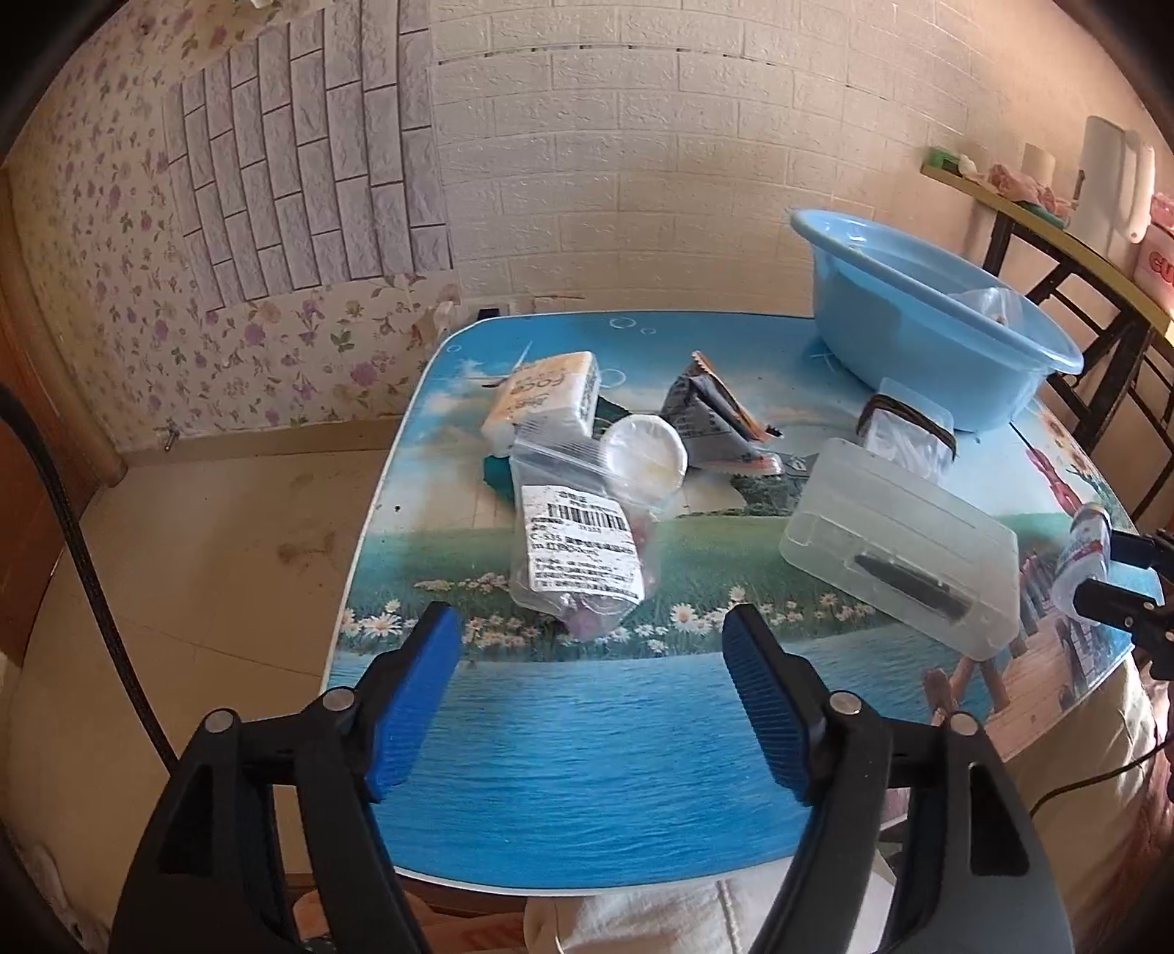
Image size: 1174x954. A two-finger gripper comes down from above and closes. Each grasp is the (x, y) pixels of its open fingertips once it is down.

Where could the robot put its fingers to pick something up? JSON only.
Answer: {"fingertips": [[500, 512], [688, 469]]}

